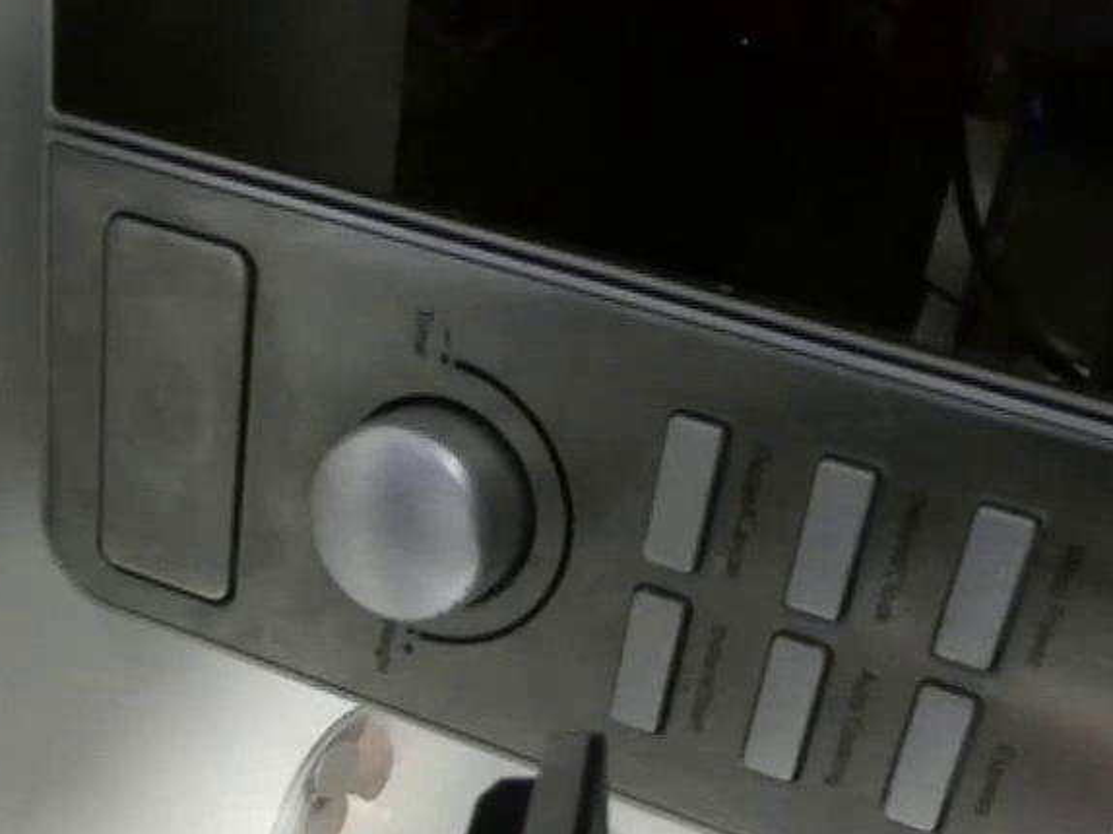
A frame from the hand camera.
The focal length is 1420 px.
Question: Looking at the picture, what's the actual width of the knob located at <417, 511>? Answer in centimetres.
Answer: 3.6 centimetres.

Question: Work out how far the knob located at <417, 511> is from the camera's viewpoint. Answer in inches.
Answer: 8.3 inches.

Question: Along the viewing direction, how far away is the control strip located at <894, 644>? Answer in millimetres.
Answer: 203 millimetres.

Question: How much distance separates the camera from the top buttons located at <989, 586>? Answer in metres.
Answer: 0.194 metres.

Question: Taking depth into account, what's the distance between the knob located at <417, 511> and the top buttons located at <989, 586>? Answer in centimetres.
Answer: 8.4 centimetres.

